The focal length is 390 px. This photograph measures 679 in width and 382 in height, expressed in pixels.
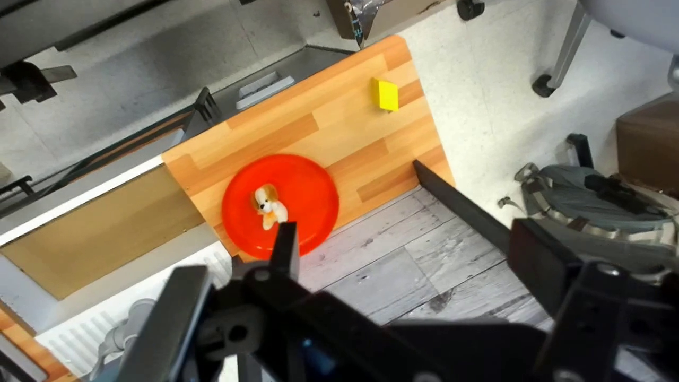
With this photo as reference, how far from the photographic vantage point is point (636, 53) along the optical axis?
1283mm

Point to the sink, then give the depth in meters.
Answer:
(159, 260), 0.646 meters

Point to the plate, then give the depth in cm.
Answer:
[310,201], 60.8 cm

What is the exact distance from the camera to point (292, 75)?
2.325 ft

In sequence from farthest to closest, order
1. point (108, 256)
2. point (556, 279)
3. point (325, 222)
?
point (108, 256) → point (325, 222) → point (556, 279)

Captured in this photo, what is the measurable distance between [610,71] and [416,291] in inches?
49.39

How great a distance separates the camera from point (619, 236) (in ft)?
3.49

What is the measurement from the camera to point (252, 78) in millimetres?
978

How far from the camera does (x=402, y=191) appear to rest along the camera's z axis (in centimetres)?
64.6

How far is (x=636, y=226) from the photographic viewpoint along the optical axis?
3.411ft

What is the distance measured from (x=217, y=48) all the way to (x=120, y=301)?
2.180 ft

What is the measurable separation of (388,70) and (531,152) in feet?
3.11

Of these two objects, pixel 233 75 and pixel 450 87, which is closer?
pixel 233 75

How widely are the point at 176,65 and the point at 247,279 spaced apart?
1.02 meters

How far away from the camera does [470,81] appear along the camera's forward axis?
3.892 ft

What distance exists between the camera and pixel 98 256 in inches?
26.39

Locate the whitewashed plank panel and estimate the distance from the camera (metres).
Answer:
(382,270), 0.517 metres

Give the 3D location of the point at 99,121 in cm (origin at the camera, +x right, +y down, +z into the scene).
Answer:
(-61.5, -18.2, 99.9)

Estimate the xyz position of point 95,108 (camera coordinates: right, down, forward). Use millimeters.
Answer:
(-620, -213, 988)

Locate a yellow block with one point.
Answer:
[386, 96]

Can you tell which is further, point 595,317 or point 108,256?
point 108,256

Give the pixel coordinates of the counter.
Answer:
(334, 114)
